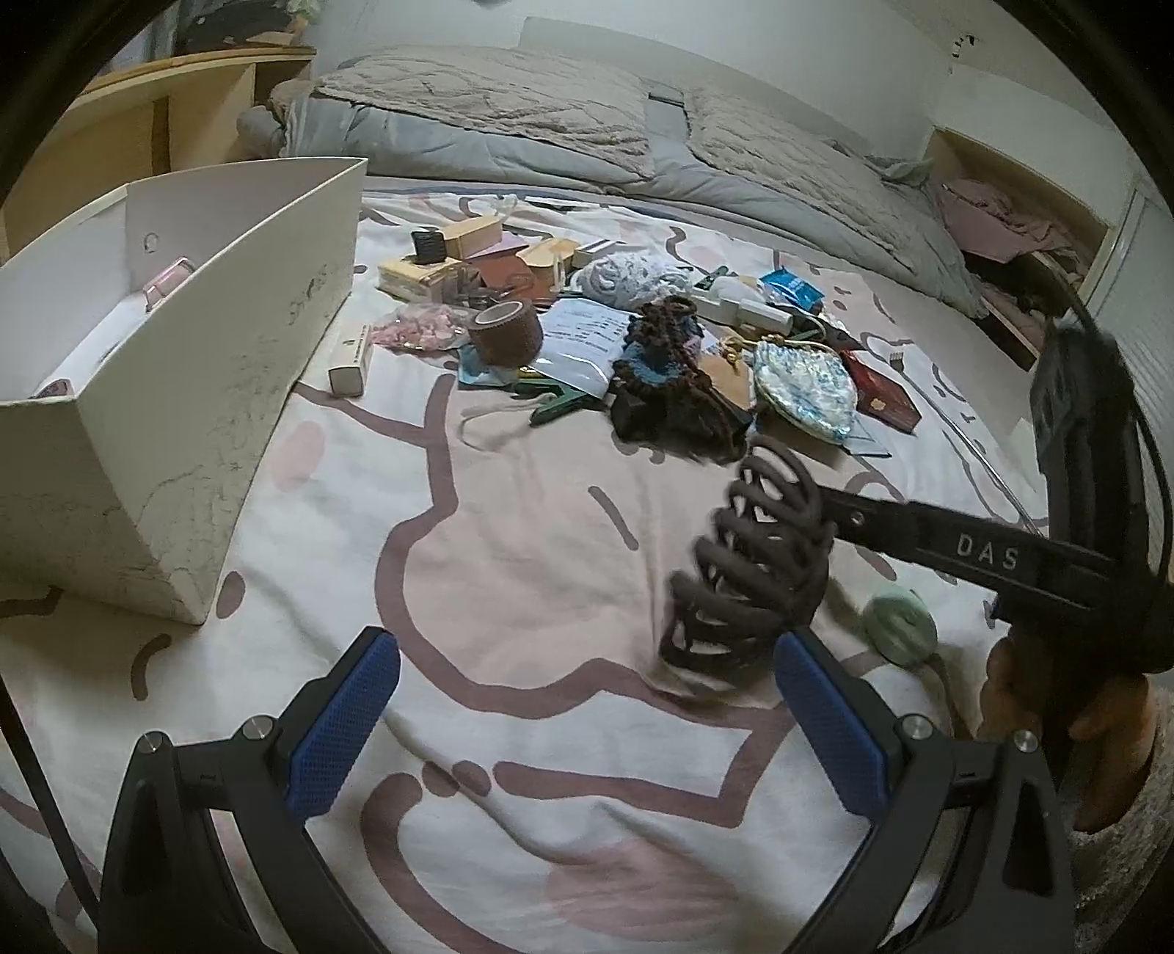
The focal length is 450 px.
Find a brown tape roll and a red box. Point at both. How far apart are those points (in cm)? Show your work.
Brown tape roll: at (507, 335), depth ≈ 25.4 cm
Red box: at (885, 390), depth ≈ 34.8 cm
Gap in the image plane ≈ 33.2 cm
Depth gap = 34.8 - 25.4 = 9.4 cm
Total distance = √(gap in the image plane² + depth gap²) = √(33.2² + 9.4²) = 34.5 cm
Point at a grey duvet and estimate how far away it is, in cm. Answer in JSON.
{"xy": [661, 147], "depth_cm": 66.0}
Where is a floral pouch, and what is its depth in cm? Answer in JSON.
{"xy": [804, 390], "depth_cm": 30.6}
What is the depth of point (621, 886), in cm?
11.0
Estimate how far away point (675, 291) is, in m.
0.31
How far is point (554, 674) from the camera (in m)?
0.16
